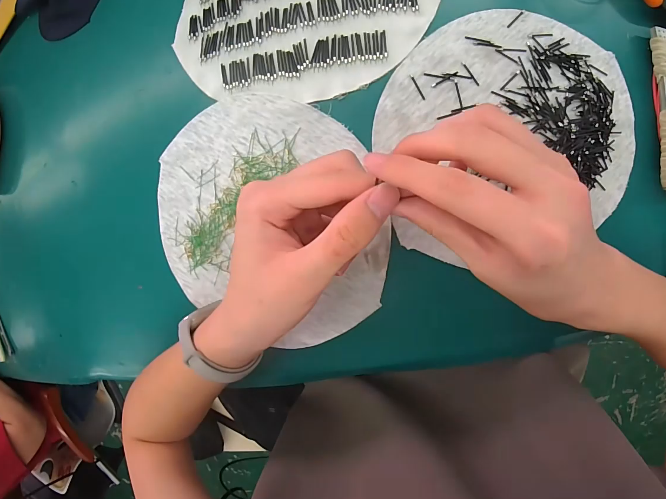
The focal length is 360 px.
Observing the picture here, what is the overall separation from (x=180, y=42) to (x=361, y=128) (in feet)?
0.529

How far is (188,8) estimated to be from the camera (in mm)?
221

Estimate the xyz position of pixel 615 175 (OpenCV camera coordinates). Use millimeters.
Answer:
(201, -59, 201)

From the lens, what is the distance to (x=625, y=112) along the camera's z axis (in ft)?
0.609

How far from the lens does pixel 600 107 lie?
187 mm

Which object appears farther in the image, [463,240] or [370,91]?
[370,91]

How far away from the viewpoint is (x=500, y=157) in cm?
13.5

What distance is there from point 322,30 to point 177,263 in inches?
8.21

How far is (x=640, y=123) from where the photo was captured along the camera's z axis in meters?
0.183

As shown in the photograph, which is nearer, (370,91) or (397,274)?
(370,91)

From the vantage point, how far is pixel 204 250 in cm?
27.6

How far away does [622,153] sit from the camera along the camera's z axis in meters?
0.195

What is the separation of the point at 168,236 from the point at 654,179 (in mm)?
389

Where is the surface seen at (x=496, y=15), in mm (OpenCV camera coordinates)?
(100, -161, 189)

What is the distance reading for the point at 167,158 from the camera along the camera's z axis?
0.258 m

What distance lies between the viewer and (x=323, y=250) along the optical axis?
0.173m

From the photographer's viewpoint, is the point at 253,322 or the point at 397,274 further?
the point at 397,274

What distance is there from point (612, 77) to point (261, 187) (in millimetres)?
248

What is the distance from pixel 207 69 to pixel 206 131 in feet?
0.156

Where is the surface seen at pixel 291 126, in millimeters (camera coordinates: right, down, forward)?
(-30, -84, 238)

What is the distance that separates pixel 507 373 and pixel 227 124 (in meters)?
0.299
